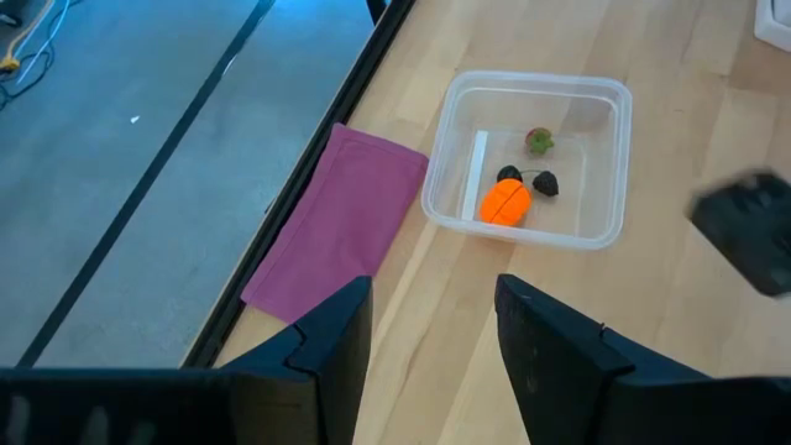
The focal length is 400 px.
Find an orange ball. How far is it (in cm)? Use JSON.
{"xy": [503, 202], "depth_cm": 36.9}
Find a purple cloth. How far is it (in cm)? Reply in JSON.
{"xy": [340, 223], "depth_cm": 43.4}
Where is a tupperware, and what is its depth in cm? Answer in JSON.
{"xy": [532, 156], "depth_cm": 42.8}
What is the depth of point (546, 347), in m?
0.077
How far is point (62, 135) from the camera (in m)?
1.979
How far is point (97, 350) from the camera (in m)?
1.477
